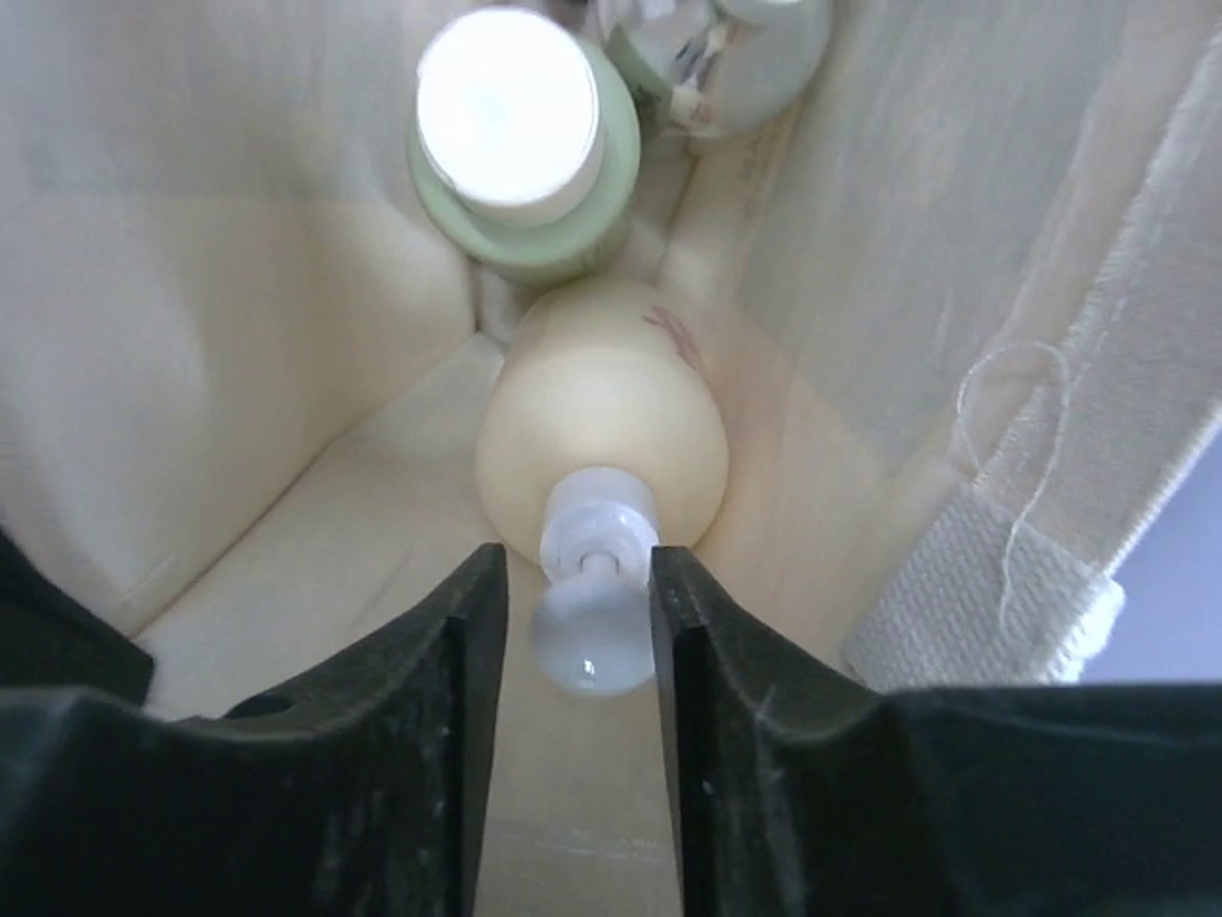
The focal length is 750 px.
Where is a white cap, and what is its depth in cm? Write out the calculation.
Pixel: (506, 94)
Endpoints: (417, 117), (600, 117)
Size in pixels = 600 - 417 = 183 px
Actual size ≈ 4.6 cm
Distance from the camera = focal length · actual size / size in pixels = 750 · 4.6 / 183 = 18.9 cm
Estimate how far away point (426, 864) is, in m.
0.079
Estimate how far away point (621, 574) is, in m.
0.157
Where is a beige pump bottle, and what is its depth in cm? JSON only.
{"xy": [600, 453], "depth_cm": 20.8}
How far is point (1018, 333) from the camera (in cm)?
16.0
